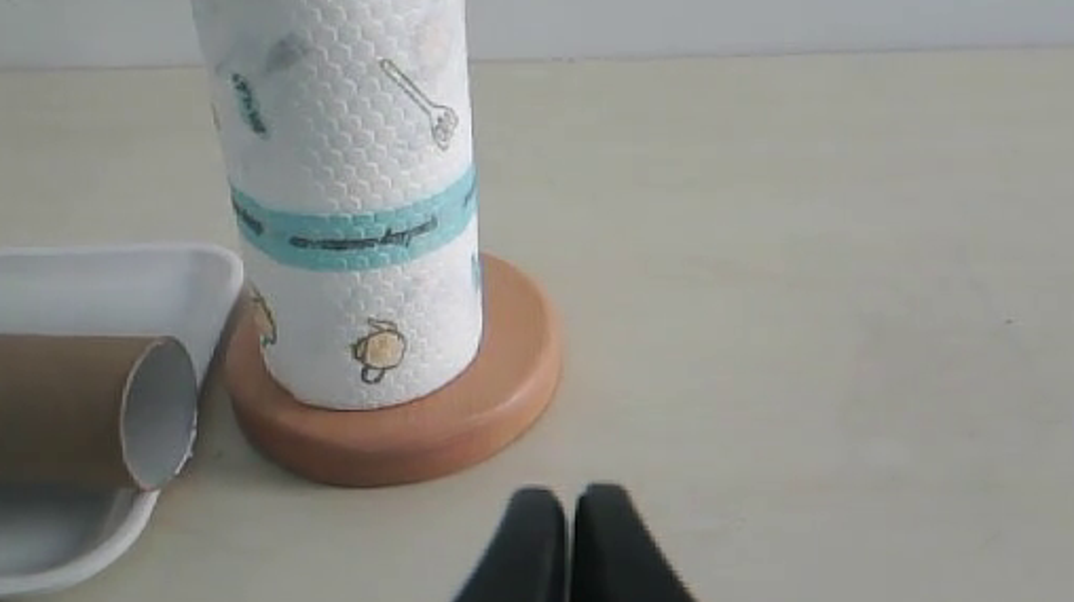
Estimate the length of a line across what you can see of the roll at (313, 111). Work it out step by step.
Actual size: about 7.6 cm
Edges: (213, 118), (471, 101)
Size in the image = sqrt((471 - 213)^2 + (118 - 101)^2) = 259 px
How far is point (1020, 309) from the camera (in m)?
0.442
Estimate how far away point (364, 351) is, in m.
0.349
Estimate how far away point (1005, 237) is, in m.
0.487
